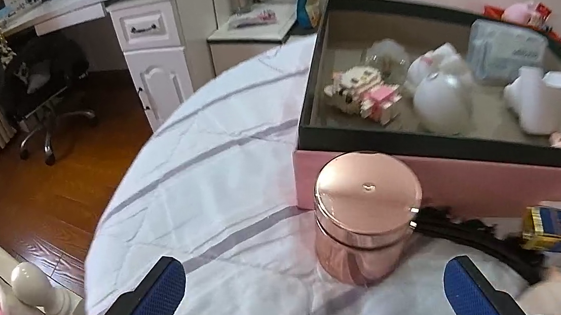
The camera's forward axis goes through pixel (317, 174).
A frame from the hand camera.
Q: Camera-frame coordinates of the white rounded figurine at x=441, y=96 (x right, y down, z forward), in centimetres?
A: 8.6, -4.8, 19.1
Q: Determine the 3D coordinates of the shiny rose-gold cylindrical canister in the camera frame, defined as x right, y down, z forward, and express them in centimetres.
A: 2.2, 1.1, 12.6
